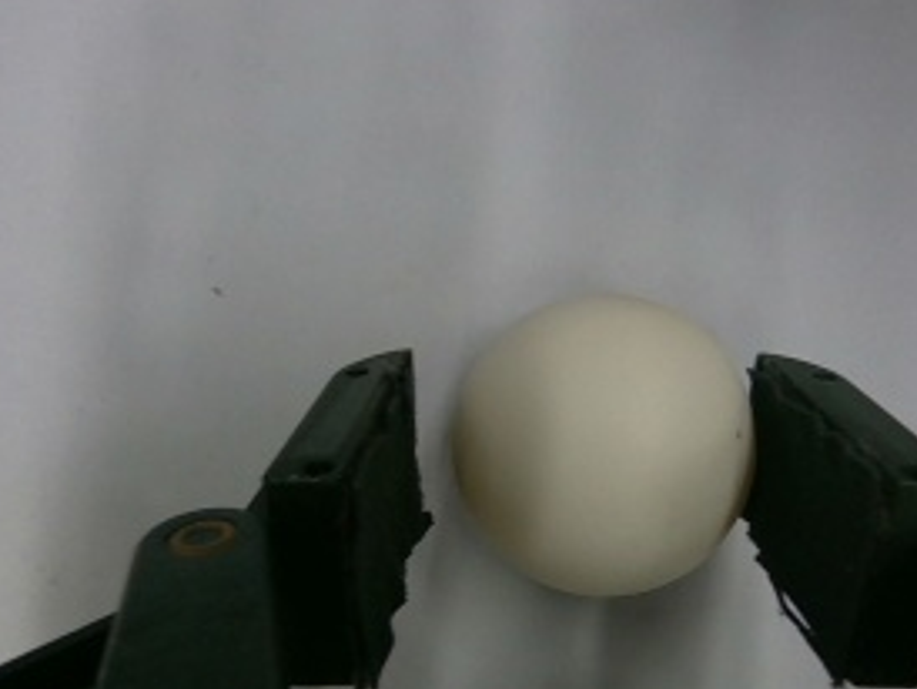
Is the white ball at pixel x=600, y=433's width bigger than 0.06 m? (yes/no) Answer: No.
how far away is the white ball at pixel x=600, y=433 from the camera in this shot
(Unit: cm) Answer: 8.0
